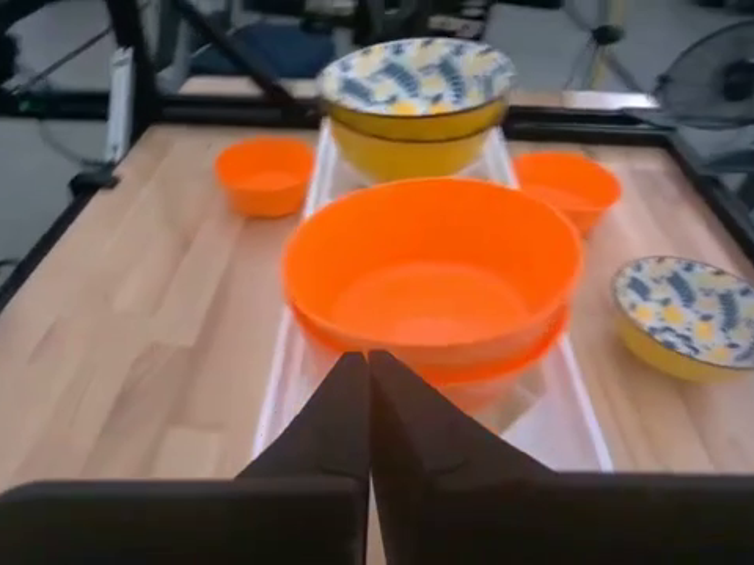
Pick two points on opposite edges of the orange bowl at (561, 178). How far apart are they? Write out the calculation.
Real size ≈ 10.5 cm
Edge pixels: (526, 153), (605, 208)
Apparent size = √((605 - 526)² + (208 - 153)²) = 96 px
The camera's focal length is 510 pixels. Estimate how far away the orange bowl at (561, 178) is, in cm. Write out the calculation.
Depth = focal length · real size / apparent size = 510 · 10.5 / 96 = 55.8 cm
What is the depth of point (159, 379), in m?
0.412
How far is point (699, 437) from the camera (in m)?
0.369
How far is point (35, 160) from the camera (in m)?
2.395
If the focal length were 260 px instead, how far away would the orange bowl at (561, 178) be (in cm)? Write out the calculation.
Depth = focal length · real size / apparent size = 260 · 10.5 / 96 = 28.4 cm
